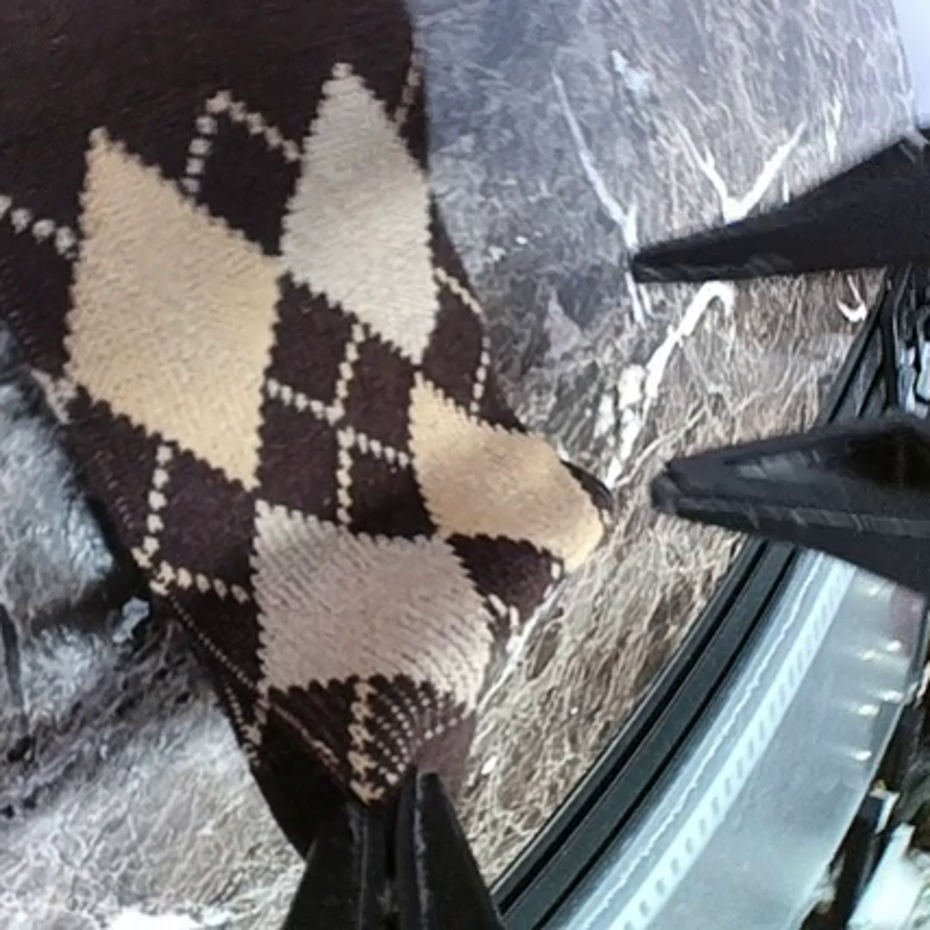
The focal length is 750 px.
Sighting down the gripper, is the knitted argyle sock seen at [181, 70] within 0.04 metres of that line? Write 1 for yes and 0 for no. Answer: 0
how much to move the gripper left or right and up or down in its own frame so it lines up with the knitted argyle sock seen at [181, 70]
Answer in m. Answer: 0.03 metres to the left and 0.09 metres up
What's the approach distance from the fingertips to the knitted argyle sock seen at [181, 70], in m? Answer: 0.05 metres
